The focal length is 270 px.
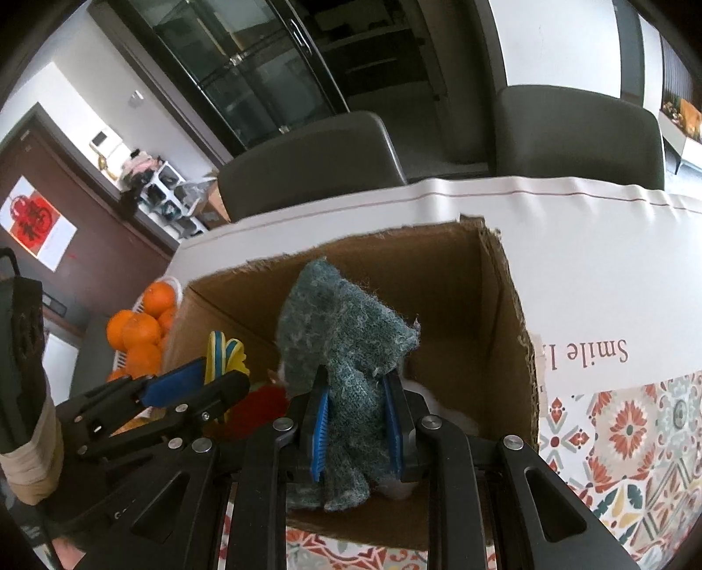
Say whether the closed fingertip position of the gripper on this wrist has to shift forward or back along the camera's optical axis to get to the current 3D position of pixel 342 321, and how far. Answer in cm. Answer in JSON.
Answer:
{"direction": "back", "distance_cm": 1.8}

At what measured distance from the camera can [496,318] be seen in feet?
0.447

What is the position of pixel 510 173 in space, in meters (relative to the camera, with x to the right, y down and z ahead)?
(0.239, -0.198, 0.332)

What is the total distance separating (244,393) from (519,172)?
444 millimetres

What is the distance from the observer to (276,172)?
42.7 cm

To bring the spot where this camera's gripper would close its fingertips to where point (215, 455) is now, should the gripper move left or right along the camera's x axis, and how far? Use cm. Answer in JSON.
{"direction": "left", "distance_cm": 4.2}

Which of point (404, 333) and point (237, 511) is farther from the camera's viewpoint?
point (404, 333)

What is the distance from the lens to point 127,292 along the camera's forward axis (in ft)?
4.503

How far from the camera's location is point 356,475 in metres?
0.089

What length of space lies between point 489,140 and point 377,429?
1589mm

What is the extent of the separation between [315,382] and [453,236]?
0.100 metres

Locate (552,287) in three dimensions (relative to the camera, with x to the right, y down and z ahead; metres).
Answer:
(0.207, -0.016, 0.230)

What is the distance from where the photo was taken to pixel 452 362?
0.763ft

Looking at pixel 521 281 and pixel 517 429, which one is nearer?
pixel 517 429

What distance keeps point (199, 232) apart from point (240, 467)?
6.388ft

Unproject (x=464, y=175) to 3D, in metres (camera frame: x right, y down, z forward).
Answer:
(0.611, -0.706, 1.305)

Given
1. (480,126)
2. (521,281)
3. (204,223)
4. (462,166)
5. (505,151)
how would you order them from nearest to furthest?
(521,281)
(505,151)
(480,126)
(462,166)
(204,223)

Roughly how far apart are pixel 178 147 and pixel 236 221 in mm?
1284

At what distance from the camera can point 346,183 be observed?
1.342 feet

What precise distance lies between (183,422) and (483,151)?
1.661 m

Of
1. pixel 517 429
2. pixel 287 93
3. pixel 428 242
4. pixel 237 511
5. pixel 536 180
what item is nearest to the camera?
pixel 237 511

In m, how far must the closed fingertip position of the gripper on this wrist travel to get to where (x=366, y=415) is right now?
0.034

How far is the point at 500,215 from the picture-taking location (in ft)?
0.963

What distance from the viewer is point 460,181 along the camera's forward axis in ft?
1.122

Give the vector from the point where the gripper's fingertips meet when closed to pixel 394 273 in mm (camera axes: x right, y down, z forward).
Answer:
(23, -54, 36)

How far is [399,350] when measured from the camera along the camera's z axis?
101mm

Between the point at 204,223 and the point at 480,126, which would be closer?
the point at 480,126
